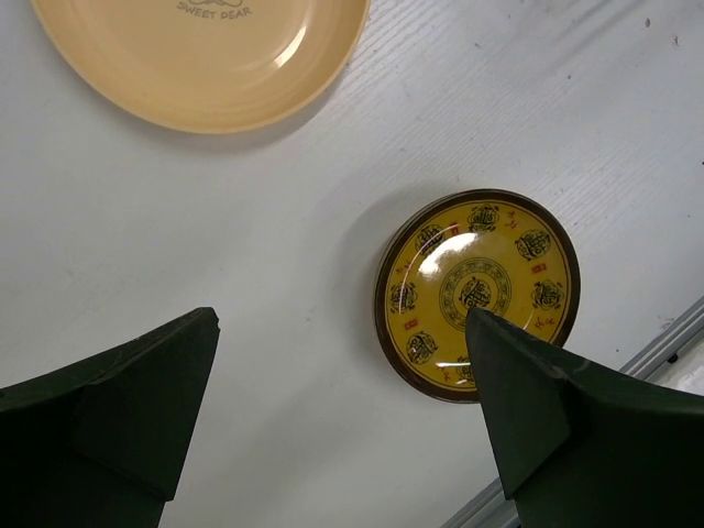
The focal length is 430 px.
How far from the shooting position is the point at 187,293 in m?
0.300

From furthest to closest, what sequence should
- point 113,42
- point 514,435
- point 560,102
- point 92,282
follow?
1. point 560,102
2. point 92,282
3. point 113,42
4. point 514,435

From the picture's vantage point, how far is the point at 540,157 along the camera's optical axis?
0.317 metres

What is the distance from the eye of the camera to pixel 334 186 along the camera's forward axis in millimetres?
302

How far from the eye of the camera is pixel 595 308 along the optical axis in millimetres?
344

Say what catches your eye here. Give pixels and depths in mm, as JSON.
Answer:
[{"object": "yellow plate", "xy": [473, 281], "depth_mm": 305}, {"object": "peach plate", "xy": [197, 56], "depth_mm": 273}]

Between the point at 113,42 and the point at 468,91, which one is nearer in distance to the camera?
the point at 113,42

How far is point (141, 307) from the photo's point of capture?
298 mm

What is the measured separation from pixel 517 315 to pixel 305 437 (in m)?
0.184

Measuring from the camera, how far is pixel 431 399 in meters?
0.338

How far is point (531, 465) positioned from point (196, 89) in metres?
0.278

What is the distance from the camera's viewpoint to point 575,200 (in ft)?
1.071

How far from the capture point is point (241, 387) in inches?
12.45

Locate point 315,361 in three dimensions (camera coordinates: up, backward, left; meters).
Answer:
(-0.068, -0.320, 0.030)

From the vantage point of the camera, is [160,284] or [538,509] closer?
[538,509]

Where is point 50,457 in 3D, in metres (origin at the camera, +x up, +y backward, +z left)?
(-0.031, -0.071, 0.051)

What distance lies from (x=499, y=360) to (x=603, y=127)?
0.931ft

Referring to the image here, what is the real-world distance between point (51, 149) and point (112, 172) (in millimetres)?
39
